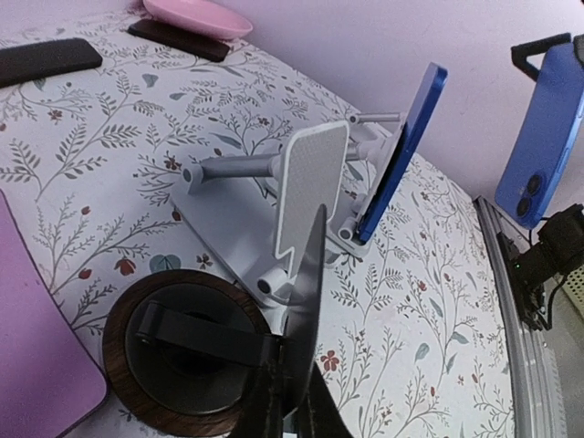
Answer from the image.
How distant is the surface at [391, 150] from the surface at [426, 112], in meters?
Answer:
0.035m
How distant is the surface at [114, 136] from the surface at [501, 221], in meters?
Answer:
0.692m
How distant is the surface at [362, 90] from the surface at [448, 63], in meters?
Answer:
0.171m
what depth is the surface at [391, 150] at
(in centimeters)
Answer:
19.8cm
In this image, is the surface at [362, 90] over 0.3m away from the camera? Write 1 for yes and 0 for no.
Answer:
1
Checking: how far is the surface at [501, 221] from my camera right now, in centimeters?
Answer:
56.2cm
